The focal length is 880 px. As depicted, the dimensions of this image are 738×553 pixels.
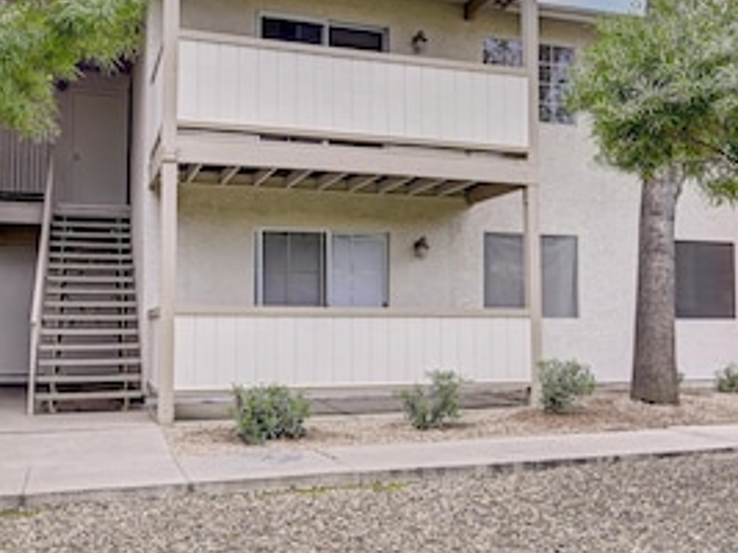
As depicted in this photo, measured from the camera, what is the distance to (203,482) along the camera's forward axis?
21.9 feet

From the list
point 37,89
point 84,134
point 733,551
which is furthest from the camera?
point 84,134

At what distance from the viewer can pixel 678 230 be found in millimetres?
14736

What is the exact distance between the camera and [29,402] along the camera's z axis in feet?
37.9

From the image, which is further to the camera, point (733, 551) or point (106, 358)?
point (106, 358)

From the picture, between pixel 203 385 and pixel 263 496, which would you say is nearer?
pixel 263 496

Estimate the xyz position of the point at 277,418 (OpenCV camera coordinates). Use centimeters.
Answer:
(-92, 143, 884)

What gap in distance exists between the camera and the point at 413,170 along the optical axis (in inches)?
424

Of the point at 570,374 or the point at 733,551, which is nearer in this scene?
the point at 733,551

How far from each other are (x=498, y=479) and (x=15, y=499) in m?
3.70

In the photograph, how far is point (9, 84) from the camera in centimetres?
552

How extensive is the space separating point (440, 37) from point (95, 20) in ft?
27.6

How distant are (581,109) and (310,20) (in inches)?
269

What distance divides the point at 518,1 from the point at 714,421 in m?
6.77

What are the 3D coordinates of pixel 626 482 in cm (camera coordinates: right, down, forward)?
(206, 165, 701)

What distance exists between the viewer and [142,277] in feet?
41.1

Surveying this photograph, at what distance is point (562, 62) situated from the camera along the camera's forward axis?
14325 mm

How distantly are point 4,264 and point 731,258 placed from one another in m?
12.6

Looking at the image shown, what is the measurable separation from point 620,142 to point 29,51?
393 cm

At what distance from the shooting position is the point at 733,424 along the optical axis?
9.99 meters

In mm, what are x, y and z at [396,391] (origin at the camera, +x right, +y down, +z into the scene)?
(336, 1381, 10551)

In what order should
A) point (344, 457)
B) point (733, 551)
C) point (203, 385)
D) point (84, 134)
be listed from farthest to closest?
point (84, 134), point (203, 385), point (344, 457), point (733, 551)

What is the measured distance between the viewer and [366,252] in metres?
12.6
